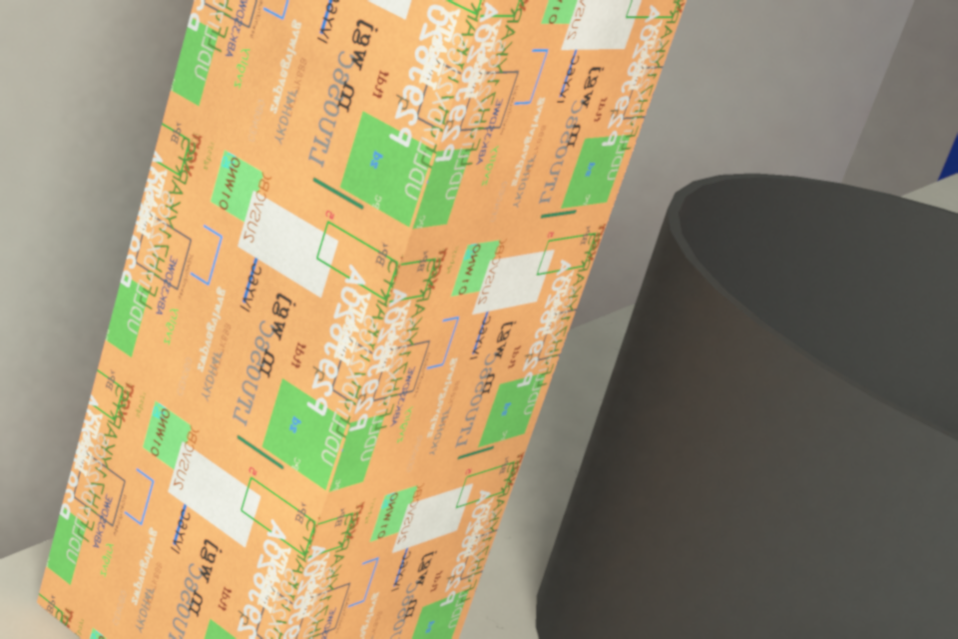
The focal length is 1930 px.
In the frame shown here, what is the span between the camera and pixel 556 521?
57.0 cm

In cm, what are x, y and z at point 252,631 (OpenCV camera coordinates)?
(-4.8, 6.6, 40.7)

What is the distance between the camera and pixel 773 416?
0.42 m

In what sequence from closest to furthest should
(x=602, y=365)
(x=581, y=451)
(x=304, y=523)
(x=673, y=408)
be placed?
(x=304, y=523), (x=673, y=408), (x=581, y=451), (x=602, y=365)

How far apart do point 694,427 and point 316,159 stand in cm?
11.6

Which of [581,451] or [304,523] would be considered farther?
[581,451]

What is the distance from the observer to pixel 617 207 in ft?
3.06

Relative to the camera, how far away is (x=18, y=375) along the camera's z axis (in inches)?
22.58

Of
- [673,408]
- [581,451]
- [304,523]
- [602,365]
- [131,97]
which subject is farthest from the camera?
[602,365]

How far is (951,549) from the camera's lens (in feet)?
1.32

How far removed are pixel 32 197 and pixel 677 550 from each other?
0.21 metres

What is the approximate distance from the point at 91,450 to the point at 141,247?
0.05 metres

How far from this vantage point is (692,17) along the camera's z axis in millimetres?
907

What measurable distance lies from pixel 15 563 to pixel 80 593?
0.101 ft

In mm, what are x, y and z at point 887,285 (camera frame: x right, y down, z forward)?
(123, -10, 580)

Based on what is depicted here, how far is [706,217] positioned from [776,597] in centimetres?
13.6

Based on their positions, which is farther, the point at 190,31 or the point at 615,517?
the point at 615,517

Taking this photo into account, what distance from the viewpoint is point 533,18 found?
368 mm

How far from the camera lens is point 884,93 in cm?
348.0

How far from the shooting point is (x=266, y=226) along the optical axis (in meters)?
0.39

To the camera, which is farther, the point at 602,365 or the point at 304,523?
the point at 602,365

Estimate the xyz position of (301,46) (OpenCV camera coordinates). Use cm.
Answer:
(-3.5, -5.4, 38.0)

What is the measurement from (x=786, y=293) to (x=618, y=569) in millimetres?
139
